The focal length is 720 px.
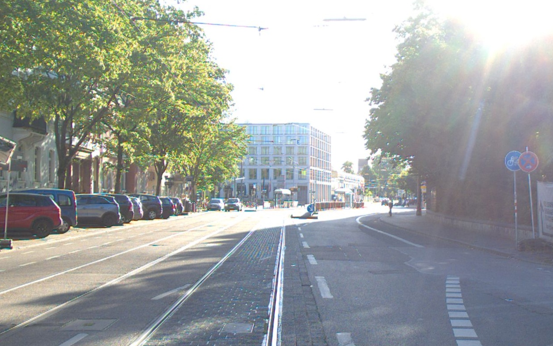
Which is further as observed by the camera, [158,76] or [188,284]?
[158,76]

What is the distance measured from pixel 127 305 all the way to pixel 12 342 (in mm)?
2651

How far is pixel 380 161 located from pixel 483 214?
24892 mm

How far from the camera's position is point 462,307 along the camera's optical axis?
9949 millimetres

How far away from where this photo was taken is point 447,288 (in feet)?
40.0

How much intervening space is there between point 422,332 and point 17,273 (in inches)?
390

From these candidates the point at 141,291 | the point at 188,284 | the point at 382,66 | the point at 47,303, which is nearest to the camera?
the point at 47,303

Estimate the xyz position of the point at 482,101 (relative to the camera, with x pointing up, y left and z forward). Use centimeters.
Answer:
(287, -869, 2969)

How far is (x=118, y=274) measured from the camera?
47.5 feet

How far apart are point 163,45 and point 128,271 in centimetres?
2149

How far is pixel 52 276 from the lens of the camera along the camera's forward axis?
14134 millimetres

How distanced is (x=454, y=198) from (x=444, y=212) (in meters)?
2.54

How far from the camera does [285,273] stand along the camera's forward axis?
1449 cm

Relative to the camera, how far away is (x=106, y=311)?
385 inches

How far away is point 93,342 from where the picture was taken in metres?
7.64

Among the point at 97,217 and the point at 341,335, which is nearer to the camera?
the point at 341,335

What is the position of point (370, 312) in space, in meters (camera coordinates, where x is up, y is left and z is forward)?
(-1.79, -1.26, 9.52)

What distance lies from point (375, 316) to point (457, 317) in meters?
1.07

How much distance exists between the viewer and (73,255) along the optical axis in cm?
1969

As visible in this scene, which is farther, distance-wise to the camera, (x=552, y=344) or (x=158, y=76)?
(x=158, y=76)

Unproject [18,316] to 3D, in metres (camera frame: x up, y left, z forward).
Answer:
(-1.75, 3.29, 9.42)

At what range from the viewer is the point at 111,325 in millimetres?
8635

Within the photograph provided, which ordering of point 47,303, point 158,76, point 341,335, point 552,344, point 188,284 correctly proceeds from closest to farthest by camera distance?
point 552,344, point 341,335, point 47,303, point 188,284, point 158,76
